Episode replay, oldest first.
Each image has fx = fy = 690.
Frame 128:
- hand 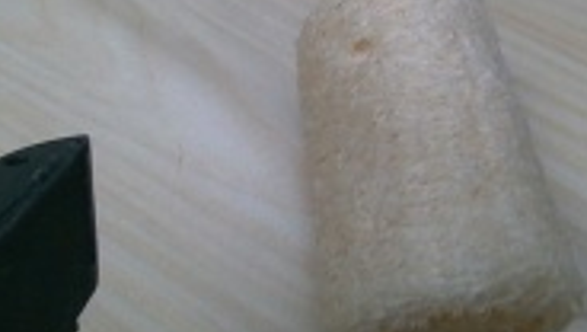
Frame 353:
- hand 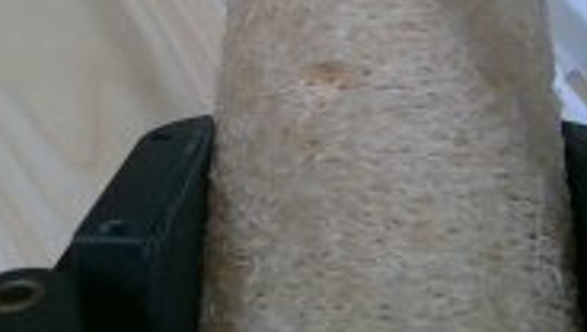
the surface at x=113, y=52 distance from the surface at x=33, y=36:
2.1 cm
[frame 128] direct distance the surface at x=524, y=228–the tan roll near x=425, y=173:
1.9 cm
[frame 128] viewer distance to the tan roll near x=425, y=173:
12.5 cm
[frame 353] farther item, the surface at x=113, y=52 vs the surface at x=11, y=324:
the surface at x=113, y=52
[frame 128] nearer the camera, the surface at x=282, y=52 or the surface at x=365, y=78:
the surface at x=365, y=78
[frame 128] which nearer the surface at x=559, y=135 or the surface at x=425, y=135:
the surface at x=425, y=135
